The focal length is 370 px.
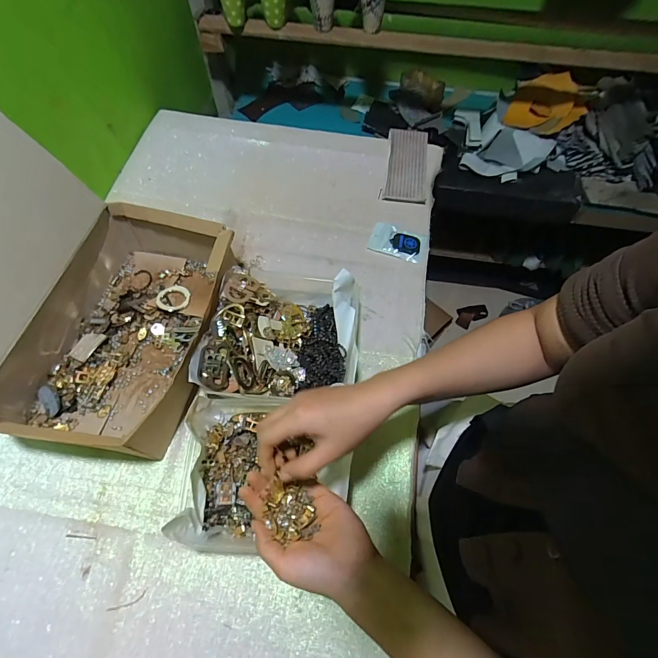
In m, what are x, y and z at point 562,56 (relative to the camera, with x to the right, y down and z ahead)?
(0.470, -0.549, 0.749)

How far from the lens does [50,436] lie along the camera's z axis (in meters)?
0.398

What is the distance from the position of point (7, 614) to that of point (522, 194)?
1.129 meters

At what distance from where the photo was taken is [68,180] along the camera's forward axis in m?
0.501

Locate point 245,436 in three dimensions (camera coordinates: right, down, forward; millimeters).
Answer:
(-106, 137, 472)

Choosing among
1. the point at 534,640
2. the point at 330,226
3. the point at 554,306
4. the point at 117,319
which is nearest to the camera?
the point at 534,640

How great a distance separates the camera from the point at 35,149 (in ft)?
1.526

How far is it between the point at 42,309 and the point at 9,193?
0.477ft

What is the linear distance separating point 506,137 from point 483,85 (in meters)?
0.328

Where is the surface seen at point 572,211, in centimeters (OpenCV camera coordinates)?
(57.6, -27.7, 87.9)

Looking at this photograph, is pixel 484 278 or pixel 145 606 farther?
pixel 484 278

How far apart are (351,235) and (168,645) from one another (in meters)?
0.618

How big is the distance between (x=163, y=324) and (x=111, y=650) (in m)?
0.389

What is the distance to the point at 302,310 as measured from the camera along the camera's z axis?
0.600 metres

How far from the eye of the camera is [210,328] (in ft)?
1.603

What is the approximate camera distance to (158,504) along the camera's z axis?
470 mm

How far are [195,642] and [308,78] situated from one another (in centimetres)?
125.3

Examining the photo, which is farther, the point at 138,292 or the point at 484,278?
the point at 484,278

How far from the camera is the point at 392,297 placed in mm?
616

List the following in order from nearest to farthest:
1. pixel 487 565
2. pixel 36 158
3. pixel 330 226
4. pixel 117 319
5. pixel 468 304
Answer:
pixel 487 565
pixel 36 158
pixel 117 319
pixel 330 226
pixel 468 304

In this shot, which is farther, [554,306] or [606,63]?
[606,63]

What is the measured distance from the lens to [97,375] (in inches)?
20.51

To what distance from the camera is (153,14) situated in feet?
2.636
